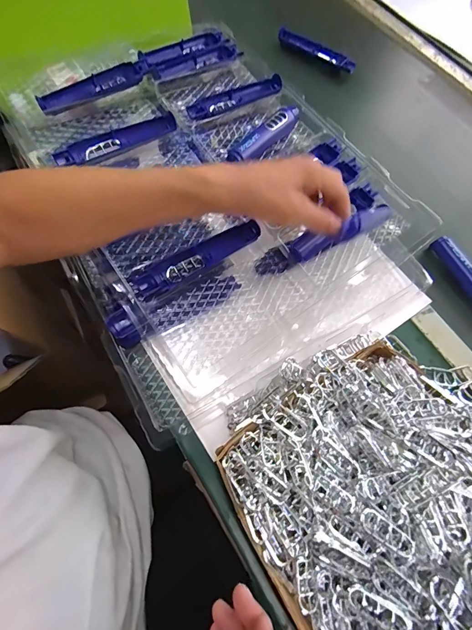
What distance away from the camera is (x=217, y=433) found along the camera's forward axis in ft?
1.317

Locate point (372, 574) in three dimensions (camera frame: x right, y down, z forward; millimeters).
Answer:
(128, 242, 315)

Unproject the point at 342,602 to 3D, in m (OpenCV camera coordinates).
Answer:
(0.099, 0.268, 0.315)

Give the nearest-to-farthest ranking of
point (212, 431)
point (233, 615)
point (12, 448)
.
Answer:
point (233, 615) → point (12, 448) → point (212, 431)

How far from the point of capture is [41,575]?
0.299 meters

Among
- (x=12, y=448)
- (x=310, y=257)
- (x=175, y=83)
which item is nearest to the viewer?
(x=12, y=448)

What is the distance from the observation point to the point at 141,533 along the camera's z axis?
1.400 feet

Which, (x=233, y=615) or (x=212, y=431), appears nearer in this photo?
(x=233, y=615)

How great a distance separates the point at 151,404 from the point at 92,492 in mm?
122

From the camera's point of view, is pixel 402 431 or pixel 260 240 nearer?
pixel 402 431

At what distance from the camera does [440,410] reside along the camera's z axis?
368 millimetres

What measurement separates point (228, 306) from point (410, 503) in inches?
11.27

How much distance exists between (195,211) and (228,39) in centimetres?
46.4

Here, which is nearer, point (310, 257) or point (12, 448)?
point (12, 448)

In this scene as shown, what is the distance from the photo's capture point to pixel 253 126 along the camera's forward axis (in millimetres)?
546

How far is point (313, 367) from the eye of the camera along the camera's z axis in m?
0.414

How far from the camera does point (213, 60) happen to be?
0.579 meters

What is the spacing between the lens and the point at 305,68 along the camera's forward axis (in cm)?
73.4

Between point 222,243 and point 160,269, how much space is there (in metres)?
0.089

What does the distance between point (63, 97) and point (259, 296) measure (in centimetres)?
39.8

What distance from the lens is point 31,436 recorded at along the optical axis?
355 mm

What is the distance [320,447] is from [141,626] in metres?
0.294

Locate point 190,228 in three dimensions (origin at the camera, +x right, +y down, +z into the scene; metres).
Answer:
(-0.062, -0.118, 0.460)
